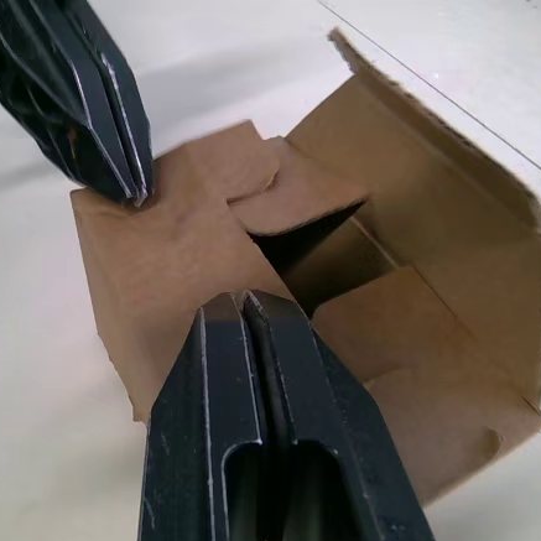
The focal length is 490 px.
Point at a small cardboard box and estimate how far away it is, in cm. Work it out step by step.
Location: (372, 217)
Edge pixels: (225, 130), (447, 489)
Size in the image = √((447 - 225)² + (489 - 130)²) = 422 px
Actual size ≈ 10.7 cm
Depth = focal length · actual size / size in the image = 490 · 10.7 / 422 = 12.4 cm
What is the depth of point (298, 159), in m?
0.134
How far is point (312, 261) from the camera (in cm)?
13.8
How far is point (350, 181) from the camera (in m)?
0.126
